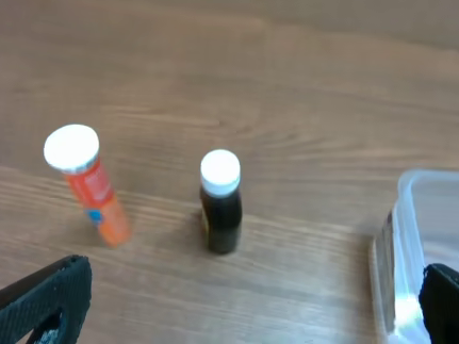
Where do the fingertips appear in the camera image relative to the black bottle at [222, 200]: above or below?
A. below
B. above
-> A
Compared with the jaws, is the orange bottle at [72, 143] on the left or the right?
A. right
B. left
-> B
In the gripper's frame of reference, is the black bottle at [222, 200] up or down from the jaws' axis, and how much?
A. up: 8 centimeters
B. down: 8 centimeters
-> B
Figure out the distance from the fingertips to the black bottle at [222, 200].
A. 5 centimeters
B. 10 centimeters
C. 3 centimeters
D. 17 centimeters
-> D
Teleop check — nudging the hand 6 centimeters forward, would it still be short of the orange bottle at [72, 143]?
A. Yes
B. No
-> A
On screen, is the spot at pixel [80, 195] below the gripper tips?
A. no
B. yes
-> A
